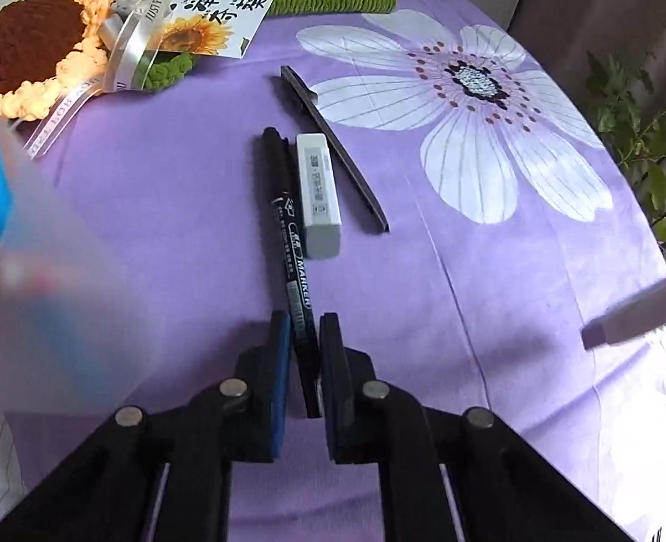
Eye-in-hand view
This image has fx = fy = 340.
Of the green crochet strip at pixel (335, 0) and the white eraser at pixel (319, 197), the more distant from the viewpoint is the green crochet strip.
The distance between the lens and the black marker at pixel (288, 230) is 0.141 metres.
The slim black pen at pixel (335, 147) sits 0.166 metres from the camera.
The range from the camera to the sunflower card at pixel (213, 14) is 0.177 metres.
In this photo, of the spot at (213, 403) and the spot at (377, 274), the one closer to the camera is the spot at (213, 403).
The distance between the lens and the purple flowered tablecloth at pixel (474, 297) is 0.146 metres.
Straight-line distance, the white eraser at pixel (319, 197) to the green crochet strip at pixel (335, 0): 0.205 metres.
